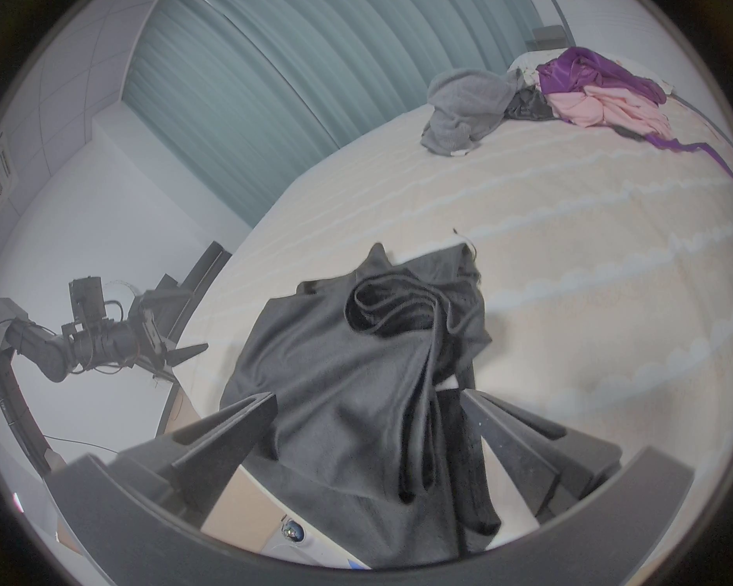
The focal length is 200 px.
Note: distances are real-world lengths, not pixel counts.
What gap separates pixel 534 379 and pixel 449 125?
0.358 meters

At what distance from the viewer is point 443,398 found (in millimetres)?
110

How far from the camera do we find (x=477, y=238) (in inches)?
6.73

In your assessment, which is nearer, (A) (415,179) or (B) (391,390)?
(B) (391,390)

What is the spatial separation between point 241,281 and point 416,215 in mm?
510

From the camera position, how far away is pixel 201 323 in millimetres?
582

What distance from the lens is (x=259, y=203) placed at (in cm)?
200.3

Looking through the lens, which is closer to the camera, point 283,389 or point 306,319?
point 283,389

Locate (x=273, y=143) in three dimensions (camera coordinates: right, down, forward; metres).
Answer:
(-0.798, -1.294, 1.405)

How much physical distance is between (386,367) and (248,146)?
2192mm

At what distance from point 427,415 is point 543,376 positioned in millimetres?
73

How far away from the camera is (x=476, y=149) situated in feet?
0.864

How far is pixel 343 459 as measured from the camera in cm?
10.9

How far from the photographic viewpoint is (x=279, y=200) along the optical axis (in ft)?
3.676

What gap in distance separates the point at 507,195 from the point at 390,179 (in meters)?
0.236

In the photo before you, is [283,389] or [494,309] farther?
[283,389]

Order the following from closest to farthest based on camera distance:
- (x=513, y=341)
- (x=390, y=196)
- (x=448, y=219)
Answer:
(x=513, y=341), (x=448, y=219), (x=390, y=196)

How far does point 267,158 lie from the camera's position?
1526mm

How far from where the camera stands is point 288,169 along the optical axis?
5.276ft

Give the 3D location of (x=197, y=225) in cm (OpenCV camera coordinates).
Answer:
(-194.2, -78.2, 182.9)

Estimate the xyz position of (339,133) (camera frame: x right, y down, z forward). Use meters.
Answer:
(-0.199, -1.211, 1.290)

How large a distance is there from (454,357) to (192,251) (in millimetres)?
2723

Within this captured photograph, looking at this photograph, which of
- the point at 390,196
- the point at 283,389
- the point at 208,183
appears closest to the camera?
the point at 283,389
